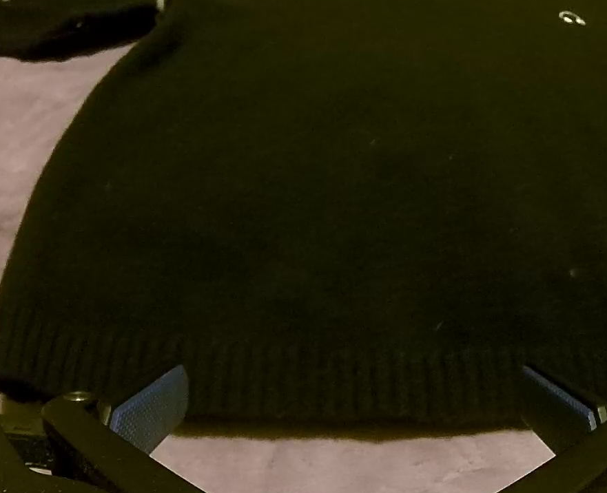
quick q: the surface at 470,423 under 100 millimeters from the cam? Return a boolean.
false

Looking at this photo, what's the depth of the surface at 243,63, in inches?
14.9 inches

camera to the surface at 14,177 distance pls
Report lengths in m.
0.314 meters

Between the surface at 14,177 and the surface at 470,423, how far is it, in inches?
12.6 inches

